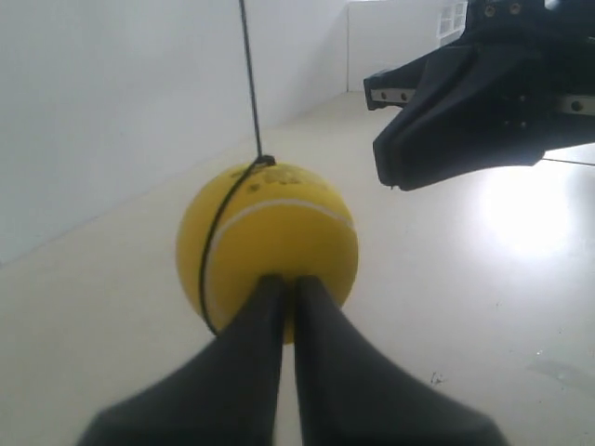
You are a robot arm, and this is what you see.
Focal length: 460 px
the spot at (283, 393) or the ball at (270, 242) farther away: spot at (283, 393)
nearer to lens (the spot at (343, 154) / the spot at (430, 376)): spot at (430, 376)
estimated depth of the spot at (110, 130) (millimeters): 622
the spot at (52, 32)-the spot at (169, 19) closer to camera: spot at (52, 32)
depth of the spot at (498, 373) (millimeters): 347
d(the ball at (270, 242), the spot at (498, 373)) (millimeters): 297
true distance the spot at (169, 19) to the spot at (430, 376) (millimeters): 576
